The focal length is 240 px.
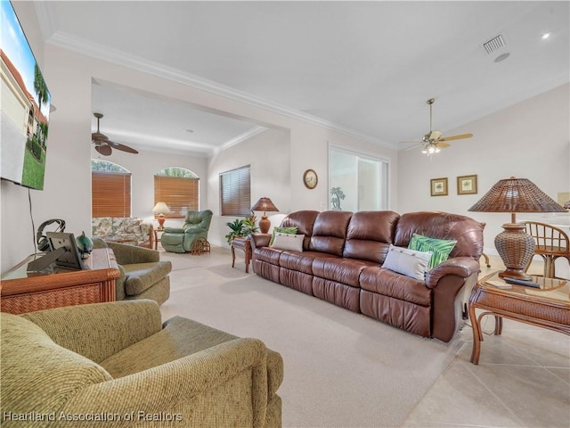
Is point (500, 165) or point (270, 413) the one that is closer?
point (270, 413)

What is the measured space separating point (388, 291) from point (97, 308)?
81.3 inches

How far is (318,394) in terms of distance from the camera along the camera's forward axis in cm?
139

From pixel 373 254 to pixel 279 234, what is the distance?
1.43 meters

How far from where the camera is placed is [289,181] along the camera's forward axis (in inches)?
180

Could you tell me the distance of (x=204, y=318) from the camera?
2316 mm

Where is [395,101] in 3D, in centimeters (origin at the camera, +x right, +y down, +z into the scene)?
(202, -206, 443)

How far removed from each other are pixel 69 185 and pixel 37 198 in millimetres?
292

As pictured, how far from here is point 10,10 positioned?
1.14 m

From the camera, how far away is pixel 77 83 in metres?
2.58

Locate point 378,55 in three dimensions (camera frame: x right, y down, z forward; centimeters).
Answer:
(121, -204, 313)

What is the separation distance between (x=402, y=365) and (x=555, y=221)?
4.53 meters

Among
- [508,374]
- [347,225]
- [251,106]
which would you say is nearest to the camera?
[508,374]

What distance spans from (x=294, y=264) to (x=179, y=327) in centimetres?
202

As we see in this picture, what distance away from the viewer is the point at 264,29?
2.57 meters

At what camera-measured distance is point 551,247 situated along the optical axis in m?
2.88

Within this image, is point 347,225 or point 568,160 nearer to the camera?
point 347,225

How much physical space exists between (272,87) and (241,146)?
2484 millimetres

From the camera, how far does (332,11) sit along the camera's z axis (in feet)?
7.85

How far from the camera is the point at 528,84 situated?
440 centimetres

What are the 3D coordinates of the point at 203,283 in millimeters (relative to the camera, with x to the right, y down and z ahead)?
(-1139, 965, 3396)

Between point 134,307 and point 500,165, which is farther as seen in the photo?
point 500,165

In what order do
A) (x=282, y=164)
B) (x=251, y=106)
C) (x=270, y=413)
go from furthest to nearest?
1. (x=282, y=164)
2. (x=251, y=106)
3. (x=270, y=413)
